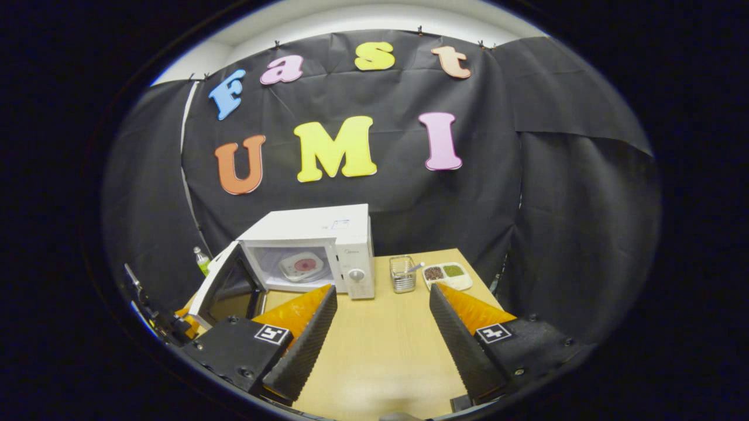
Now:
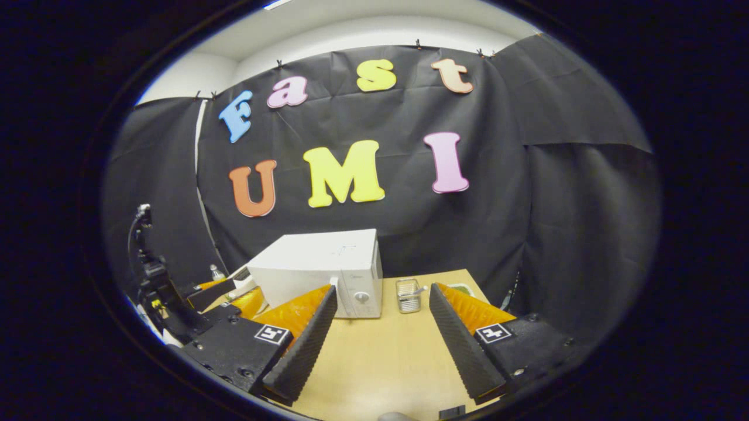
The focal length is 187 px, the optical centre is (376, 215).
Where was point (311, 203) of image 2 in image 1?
[300, 178]
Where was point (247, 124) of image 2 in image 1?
[237, 101]
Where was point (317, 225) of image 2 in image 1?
[306, 201]
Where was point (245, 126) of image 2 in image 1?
[235, 102]
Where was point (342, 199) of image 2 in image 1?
[332, 173]
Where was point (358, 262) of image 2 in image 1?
[352, 237]
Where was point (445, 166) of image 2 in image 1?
[439, 145]
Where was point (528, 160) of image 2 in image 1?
[520, 145]
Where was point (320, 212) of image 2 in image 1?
[309, 187]
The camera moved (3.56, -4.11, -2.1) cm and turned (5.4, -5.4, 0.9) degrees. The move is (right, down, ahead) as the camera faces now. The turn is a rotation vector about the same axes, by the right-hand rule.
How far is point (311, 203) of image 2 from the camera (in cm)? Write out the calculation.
In image 1: (300, 178)
Lens distortion: too large to triangulate
Depth: about 84.0 cm
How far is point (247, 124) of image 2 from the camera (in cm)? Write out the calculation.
In image 1: (237, 101)
Lens distortion: too large to triangulate
Depth: about 68.7 cm
